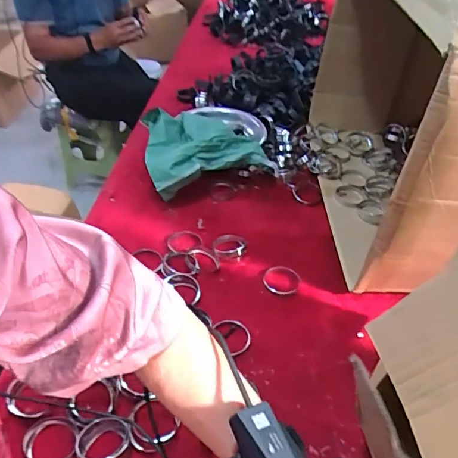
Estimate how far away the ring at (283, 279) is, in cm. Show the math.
Opposite edges: (262, 281), (300, 281)
Actual size ≈ 7.7 cm
Size in pixels = 300 − 262 = 38 px
Focal length ≈ 430 px
Depth = focal length × actual size / size in pixels = 430 × 7.7 / 38 = 87.1 cm
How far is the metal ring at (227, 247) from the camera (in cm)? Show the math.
Opposite edges: (212, 246), (246, 246)
Actual size ≈ 7.1 cm
Size in pixels = 246 − 212 = 34 px
Depth = focal length × actual size / size in pixels = 430 × 7.1 / 34 = 89.8 cm
